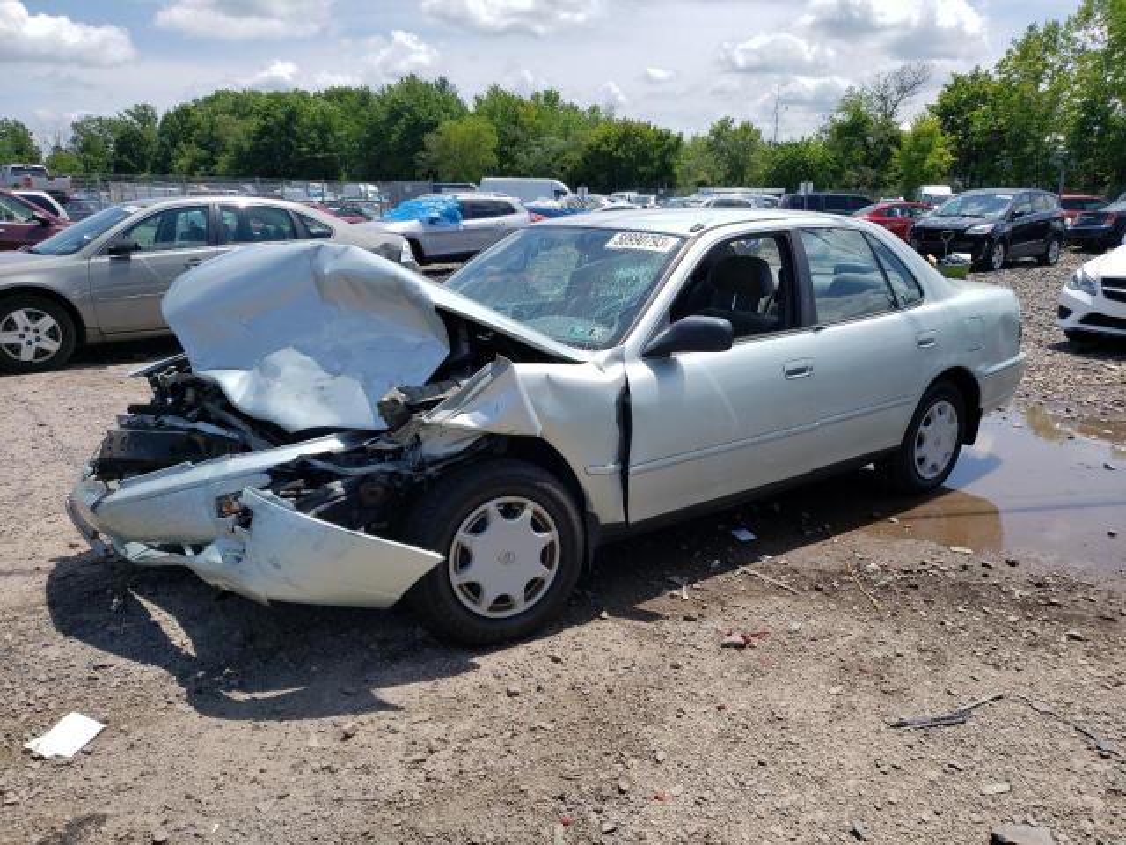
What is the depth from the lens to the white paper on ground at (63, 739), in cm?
314.3
